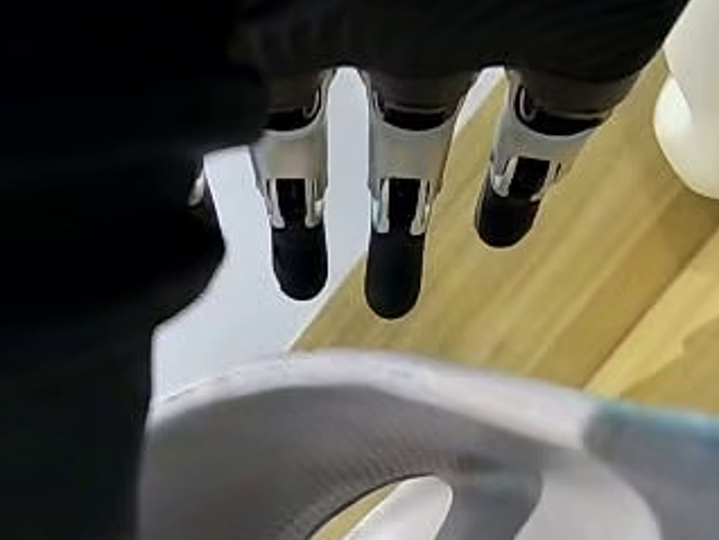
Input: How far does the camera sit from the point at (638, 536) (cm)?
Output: Somewhere near 9.9 centimetres.
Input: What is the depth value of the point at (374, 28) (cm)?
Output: That's 7.2 centimetres.
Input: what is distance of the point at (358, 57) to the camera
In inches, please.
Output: The depth is 3.1 inches.
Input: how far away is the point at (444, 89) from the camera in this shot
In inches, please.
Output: Somewhere near 4.0 inches.
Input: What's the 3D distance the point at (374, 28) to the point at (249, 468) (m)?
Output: The distance is about 0.062 metres.
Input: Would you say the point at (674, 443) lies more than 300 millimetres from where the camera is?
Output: No.
